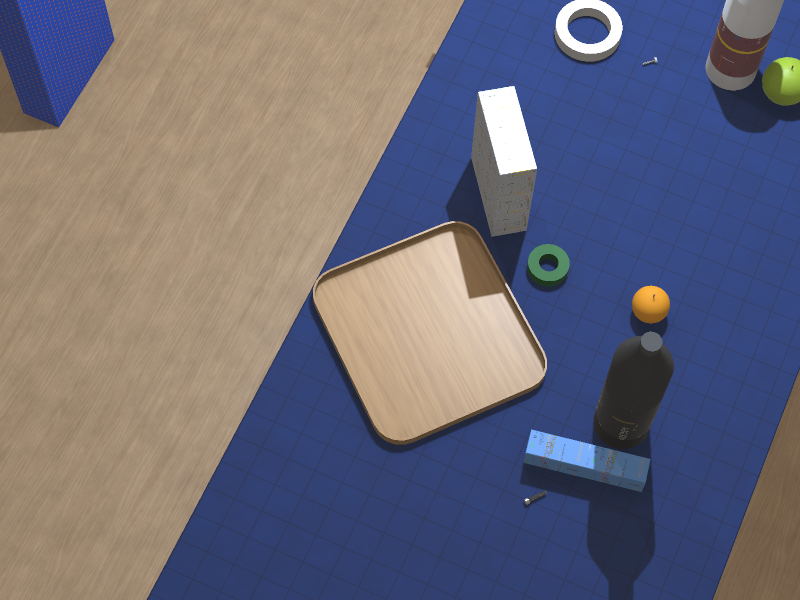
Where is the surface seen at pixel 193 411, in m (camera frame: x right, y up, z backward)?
(-0.423, -0.228, -3.351)

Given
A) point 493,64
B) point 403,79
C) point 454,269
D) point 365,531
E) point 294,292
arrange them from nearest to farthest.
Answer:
point 365,531
point 454,269
point 493,64
point 294,292
point 403,79

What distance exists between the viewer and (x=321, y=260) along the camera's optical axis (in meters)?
3.50

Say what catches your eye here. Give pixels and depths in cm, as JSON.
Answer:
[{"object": "box", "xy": [503, 161], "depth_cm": 252.1}]

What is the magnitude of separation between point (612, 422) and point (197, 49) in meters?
1.67

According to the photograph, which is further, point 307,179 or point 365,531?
point 307,179

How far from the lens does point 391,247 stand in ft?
8.75

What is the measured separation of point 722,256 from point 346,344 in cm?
63.5

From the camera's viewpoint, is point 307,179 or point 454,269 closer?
point 454,269

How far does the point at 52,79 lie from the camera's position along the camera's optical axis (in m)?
3.50

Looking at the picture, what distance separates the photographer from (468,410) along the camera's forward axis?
2.56m

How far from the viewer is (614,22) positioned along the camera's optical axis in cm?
285.3

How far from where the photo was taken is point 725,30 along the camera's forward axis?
106.42 inches

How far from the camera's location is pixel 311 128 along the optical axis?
3.65m

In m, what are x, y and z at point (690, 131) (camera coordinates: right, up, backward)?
(0.494, 0.287, -2.787)

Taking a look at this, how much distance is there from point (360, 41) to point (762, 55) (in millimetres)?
1224

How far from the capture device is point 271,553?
2459 millimetres

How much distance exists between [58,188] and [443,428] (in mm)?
1382
